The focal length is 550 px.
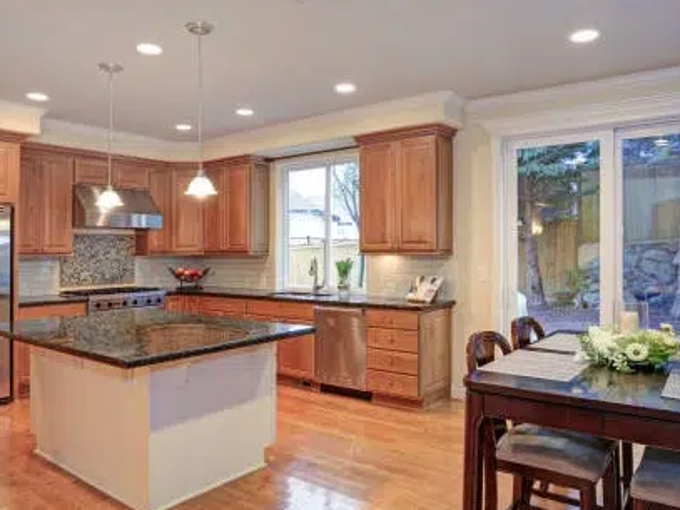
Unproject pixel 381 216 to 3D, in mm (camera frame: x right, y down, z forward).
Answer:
(389, -356, 5027)

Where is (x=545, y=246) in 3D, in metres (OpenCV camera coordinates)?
(1.74, -0.07, 4.59)

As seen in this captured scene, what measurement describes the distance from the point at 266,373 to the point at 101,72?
2.48 m

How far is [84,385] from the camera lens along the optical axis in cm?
329

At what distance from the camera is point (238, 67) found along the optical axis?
3.90 meters

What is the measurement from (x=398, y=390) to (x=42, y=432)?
265cm

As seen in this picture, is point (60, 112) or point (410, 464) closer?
point (410, 464)

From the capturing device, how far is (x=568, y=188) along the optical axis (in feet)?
14.6

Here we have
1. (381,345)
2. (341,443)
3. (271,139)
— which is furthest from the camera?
(271,139)

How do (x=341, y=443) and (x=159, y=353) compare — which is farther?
(x=341, y=443)

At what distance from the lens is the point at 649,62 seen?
368cm

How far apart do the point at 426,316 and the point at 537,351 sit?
6.46 ft

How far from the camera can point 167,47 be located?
3.50 m

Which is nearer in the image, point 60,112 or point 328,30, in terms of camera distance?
point 328,30

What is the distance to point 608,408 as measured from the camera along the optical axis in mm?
1905

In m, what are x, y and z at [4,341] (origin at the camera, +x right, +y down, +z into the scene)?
(-2.92, 0.75, 4.86)

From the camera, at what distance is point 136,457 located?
2934 millimetres

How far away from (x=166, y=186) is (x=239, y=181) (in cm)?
101

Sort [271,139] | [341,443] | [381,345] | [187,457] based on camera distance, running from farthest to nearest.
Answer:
[271,139]
[381,345]
[341,443]
[187,457]

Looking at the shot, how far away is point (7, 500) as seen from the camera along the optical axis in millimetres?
3056

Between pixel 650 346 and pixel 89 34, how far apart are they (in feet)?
11.3

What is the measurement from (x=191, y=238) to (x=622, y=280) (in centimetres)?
468

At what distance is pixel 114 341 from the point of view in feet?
9.61
